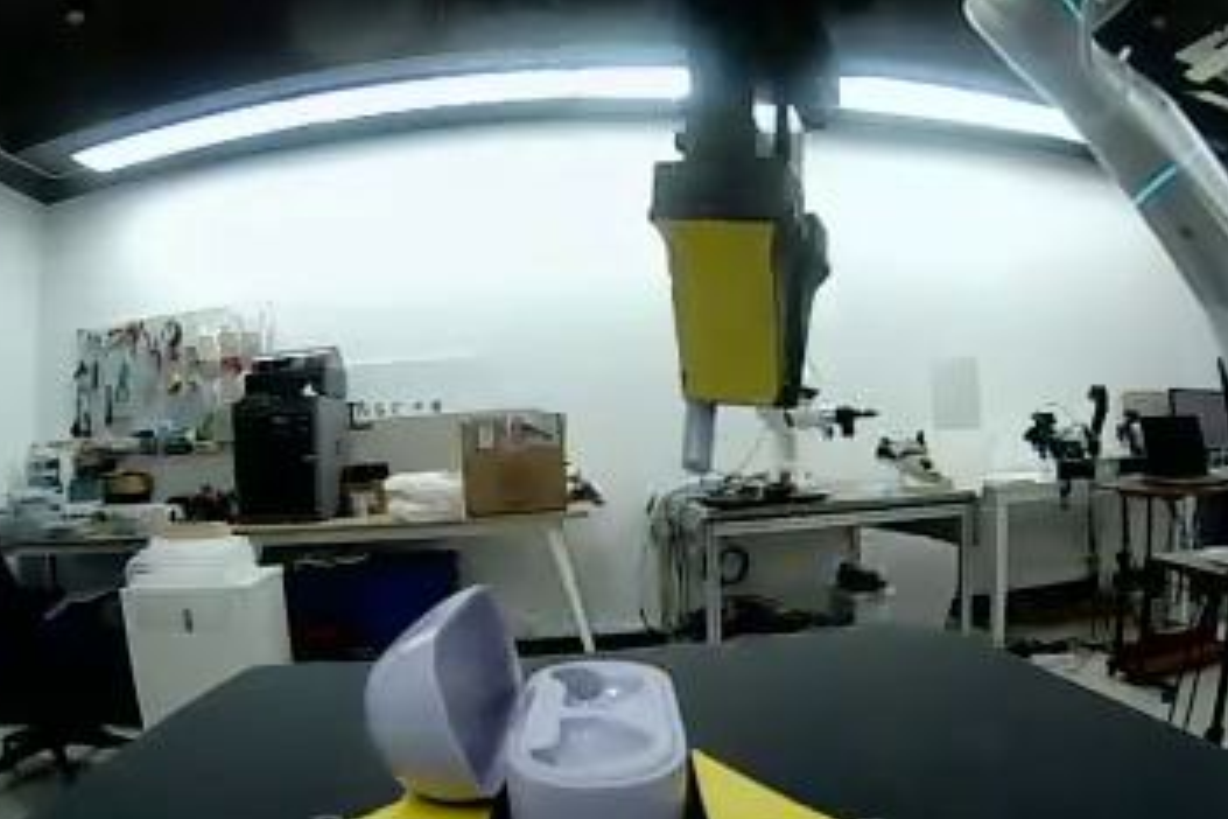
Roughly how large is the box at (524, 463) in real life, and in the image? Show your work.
True size ≈ 34.0 cm
Edges: (463, 463), (565, 463)
Size in the image = 565 - 463 = 102 px
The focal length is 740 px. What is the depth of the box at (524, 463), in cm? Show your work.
Depth = focal length × true size / size in the image = 740 × 34.0 / 102 = 246.7 cm
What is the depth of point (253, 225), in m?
3.027
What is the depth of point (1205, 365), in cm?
324.2
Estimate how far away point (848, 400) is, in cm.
315.1
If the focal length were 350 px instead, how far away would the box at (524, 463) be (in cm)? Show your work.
Depth = focal length × true size / size in the image = 350 × 34.0 / 102 = 116.7 cm
